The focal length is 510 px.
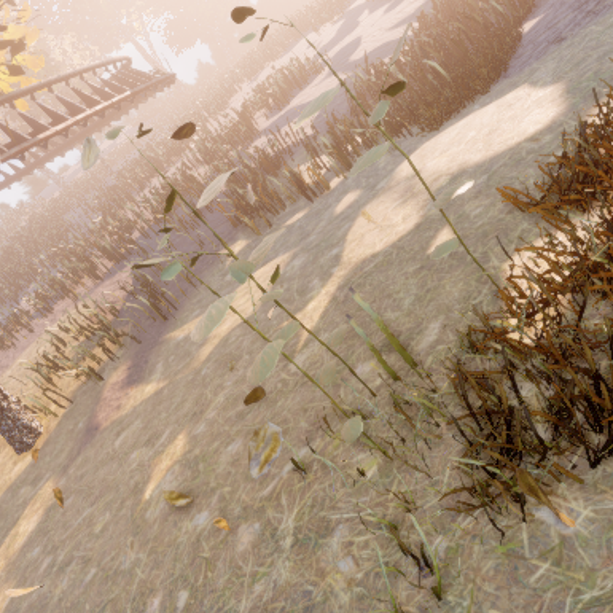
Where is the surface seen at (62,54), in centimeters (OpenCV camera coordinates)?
(-2779, -2876, 5558)

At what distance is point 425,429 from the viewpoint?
161 inches

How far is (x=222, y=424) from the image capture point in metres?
6.86

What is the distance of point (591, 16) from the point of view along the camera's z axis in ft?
28.4

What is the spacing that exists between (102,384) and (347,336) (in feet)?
30.3

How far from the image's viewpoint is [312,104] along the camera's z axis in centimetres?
398

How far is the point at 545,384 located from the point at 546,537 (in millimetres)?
1051

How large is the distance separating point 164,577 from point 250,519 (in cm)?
118

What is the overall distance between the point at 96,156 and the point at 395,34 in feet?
67.9

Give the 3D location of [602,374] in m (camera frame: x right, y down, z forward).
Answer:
(1.77, 0.40, 3.12)

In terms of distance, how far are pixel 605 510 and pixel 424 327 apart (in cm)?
254

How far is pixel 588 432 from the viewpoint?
122 inches

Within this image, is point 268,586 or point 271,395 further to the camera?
point 271,395

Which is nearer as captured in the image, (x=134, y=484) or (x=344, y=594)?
(x=344, y=594)

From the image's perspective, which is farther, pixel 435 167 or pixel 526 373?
pixel 435 167

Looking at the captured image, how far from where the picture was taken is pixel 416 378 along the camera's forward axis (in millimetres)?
4611

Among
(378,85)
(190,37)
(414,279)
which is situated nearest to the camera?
(414,279)

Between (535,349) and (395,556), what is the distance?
1.70 meters

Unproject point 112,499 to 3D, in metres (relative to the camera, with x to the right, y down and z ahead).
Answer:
(-2.91, 2.85, 7.82)

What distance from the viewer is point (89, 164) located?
2.85 meters

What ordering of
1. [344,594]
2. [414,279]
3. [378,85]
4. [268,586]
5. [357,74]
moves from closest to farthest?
[344,594], [268,586], [414,279], [378,85], [357,74]

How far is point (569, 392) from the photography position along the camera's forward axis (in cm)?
291

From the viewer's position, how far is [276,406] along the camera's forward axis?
20.1ft
